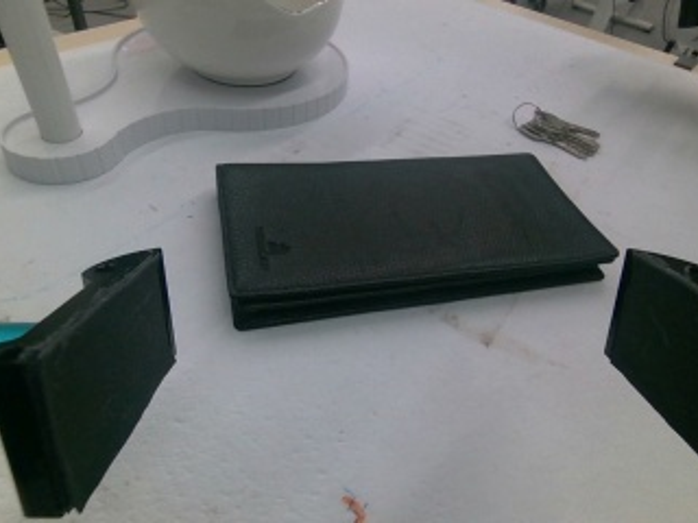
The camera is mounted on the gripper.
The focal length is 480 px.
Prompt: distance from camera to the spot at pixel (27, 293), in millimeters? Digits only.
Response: 195

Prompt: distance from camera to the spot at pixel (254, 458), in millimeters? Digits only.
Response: 159

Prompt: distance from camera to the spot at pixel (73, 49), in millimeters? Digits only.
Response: 354

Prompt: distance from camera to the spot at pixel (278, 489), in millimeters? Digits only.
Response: 153

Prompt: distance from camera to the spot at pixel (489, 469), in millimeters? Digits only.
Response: 167

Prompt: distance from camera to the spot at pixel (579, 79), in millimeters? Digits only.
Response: 438

